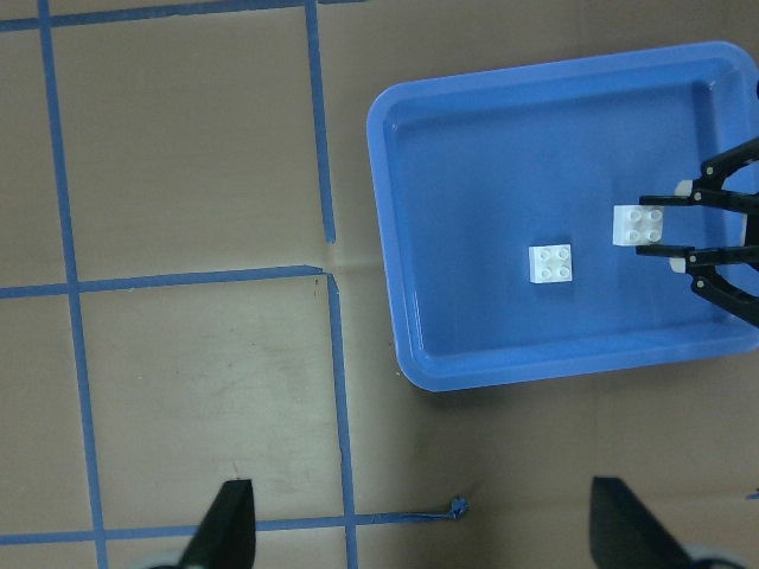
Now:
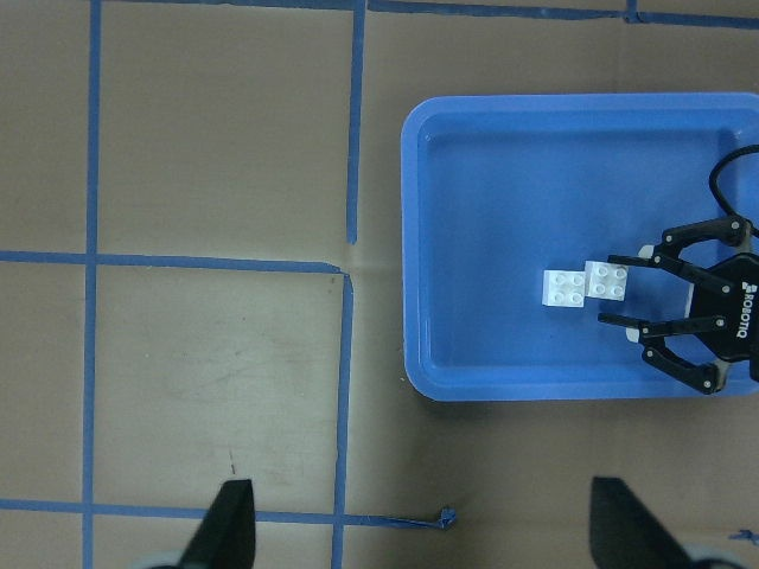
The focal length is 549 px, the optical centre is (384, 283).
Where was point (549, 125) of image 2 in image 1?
[517, 98]
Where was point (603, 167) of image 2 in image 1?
[577, 135]
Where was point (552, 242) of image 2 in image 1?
[533, 218]
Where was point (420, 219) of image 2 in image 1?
[395, 210]
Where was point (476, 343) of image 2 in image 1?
[467, 328]
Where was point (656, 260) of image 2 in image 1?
moved
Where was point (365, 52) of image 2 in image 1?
[322, 47]
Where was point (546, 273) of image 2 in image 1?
[530, 250]
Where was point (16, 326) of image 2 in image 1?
[7, 363]
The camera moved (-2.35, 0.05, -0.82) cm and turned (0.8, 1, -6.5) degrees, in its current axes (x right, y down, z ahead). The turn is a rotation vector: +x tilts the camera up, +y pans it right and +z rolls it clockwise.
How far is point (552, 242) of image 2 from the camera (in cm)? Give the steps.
Match in image 1: (533, 218)
Lens distortion: small
With the camera's turn undone = (533, 218) rotated by (-0.8, -1, 6.5) degrees = (529, 243)
Parallax in x = 529 - 552 = -23 px
Pixels from centre = 529 - 384 = 145 px
Depth = (focal length * move right - pixels from centre * move ahead) / parallax = (549 * (-2.35) - 145 * (-0.82)) / (-23) = (-1290.15 - (-118.9)) / (-23) = -1171.25 / (-23) = 50.9 cm
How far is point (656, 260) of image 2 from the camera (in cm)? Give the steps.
Match in image 1: it moved, so can't triangulate
Depth by eye ~ 44.3 cm
